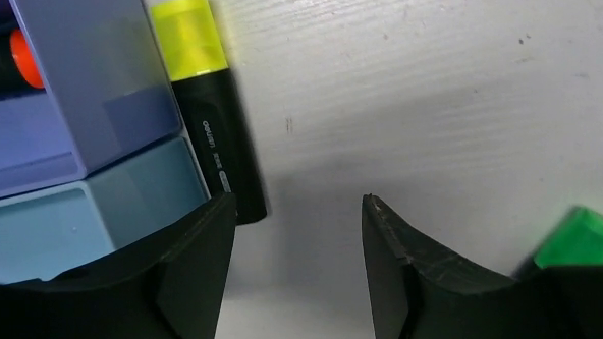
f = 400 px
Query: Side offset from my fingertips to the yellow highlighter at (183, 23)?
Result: left: 1.9 inches
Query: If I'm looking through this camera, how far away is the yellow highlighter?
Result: 6.5 inches
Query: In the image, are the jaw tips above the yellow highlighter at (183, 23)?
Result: no
